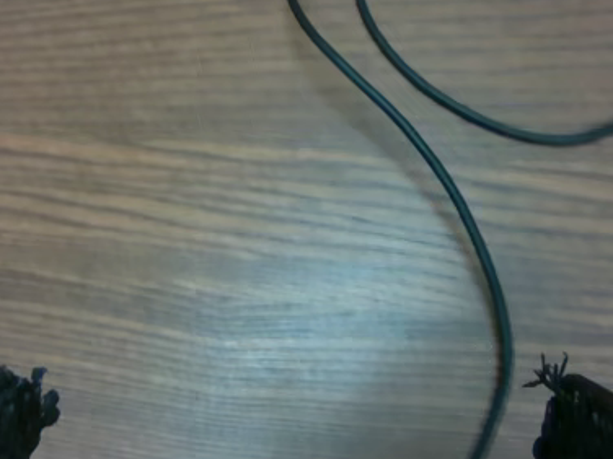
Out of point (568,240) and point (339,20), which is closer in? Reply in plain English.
That would be point (568,240).
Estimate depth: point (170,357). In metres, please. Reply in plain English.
Depth: 0.237 m.
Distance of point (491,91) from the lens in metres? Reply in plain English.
It's 0.252 m away.
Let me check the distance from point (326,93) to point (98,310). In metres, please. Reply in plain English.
They're about 0.150 m apart.
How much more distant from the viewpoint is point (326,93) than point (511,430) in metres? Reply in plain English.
0.043 m, approximately.
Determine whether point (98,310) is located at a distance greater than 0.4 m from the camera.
No
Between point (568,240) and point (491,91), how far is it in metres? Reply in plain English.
It's about 0.077 m.
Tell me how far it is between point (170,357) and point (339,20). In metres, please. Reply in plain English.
approx 0.185 m
